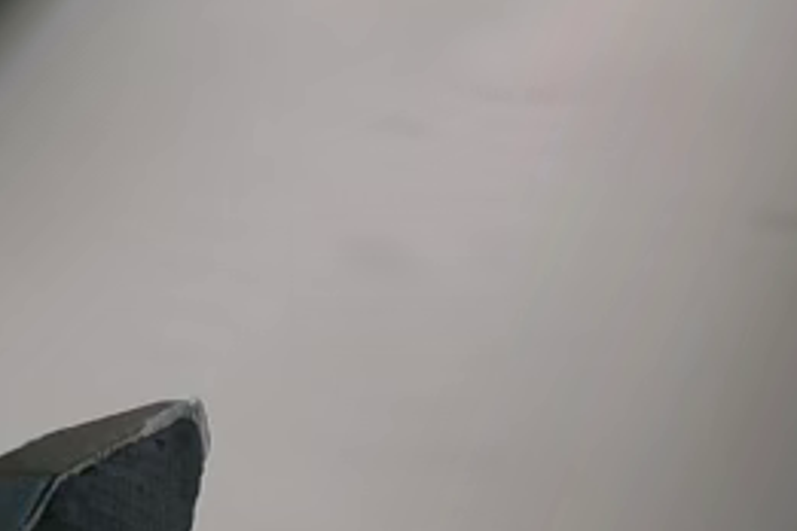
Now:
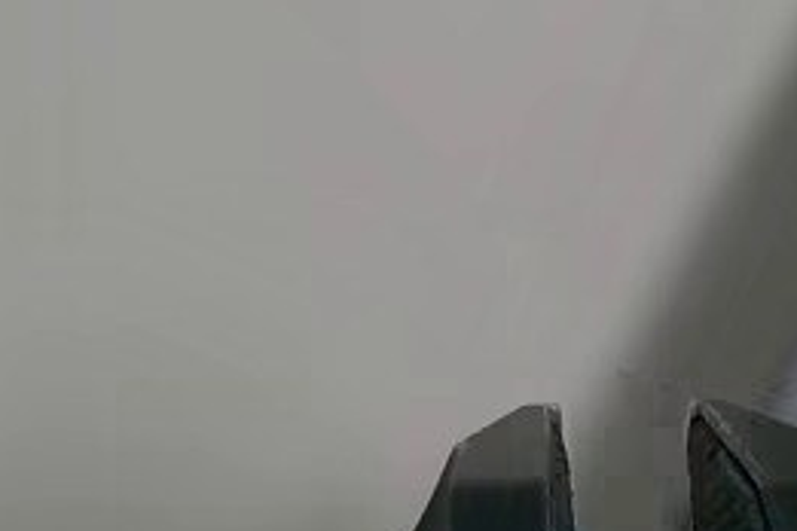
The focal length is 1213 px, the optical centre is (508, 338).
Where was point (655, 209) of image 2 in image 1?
out of view
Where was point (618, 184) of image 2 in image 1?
out of view
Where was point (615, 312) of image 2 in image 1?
out of view
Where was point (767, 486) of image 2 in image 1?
on the gripper
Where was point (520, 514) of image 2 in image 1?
on the gripper
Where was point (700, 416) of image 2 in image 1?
on the gripper
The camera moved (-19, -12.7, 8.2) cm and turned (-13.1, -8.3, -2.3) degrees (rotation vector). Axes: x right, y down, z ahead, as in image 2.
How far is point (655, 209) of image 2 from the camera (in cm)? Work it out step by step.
Match in image 1: out of view, so can't triangulate
Estimated depth ≈ 16.4 cm
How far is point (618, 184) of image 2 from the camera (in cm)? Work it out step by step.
Match in image 1: out of view, so can't triangulate
Estimated depth ≈ 16.8 cm
